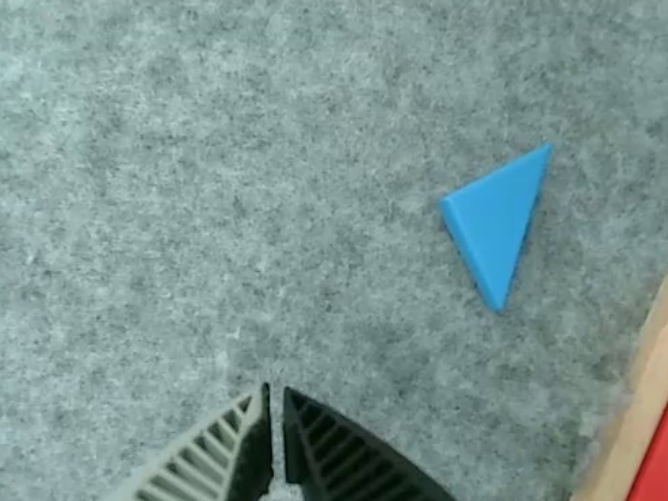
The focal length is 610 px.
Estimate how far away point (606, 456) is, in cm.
17.0
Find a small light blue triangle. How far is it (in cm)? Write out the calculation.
Position in the image: (496, 224)
Opposite edges: (439, 202), (526, 228)
Span in the image = √((526 − 439)² + (228 − 202)²) = 91 px
True span ≈ 2.5 cm
Depth = focal length × true span / span in the image = 610 × 2.5 / 91 = 16.8 cm
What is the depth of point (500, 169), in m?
0.168
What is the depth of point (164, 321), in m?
0.167
